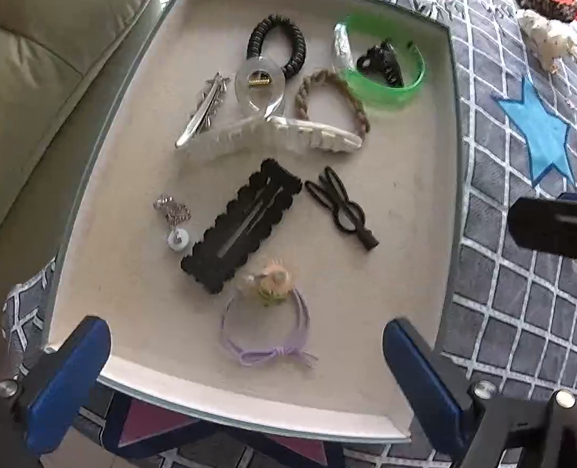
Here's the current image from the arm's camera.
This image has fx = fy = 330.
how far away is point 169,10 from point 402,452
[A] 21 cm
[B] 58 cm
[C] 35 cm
[C]
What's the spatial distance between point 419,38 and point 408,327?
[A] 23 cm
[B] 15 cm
[A]
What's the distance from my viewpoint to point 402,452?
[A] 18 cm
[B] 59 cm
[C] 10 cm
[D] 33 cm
[A]
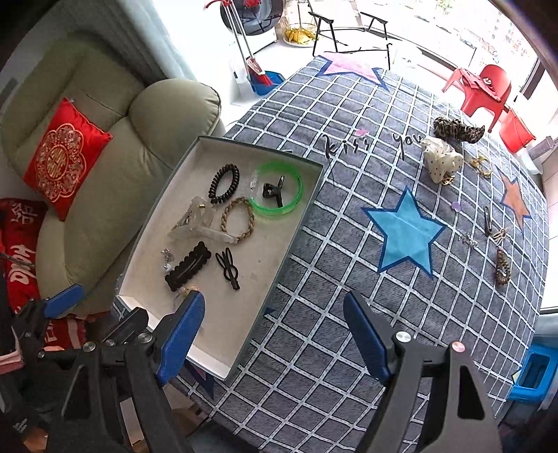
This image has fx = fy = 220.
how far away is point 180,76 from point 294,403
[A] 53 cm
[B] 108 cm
[B]
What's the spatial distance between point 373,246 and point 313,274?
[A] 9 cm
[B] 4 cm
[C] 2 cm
[A]
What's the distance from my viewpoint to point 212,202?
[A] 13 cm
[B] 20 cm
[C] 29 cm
[C]
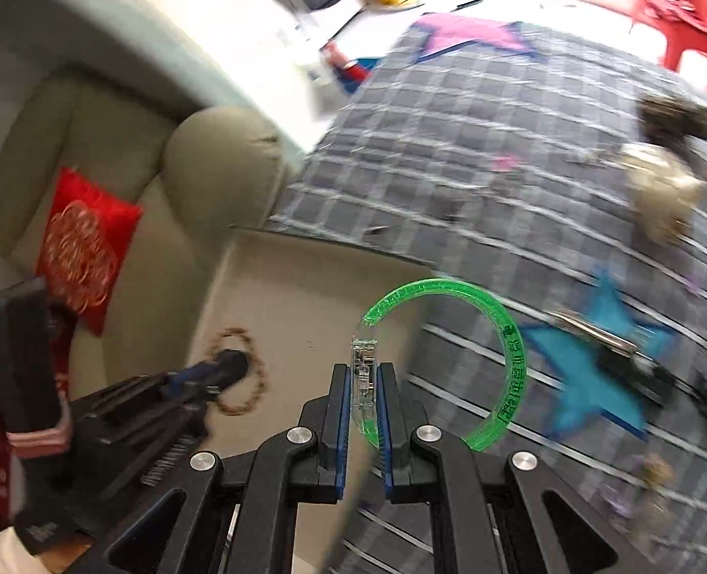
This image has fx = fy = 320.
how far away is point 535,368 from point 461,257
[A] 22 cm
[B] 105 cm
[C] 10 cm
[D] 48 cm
[C]
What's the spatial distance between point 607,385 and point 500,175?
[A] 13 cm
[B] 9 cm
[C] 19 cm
[C]
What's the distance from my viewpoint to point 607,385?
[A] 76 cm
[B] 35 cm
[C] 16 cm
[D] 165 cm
[C]
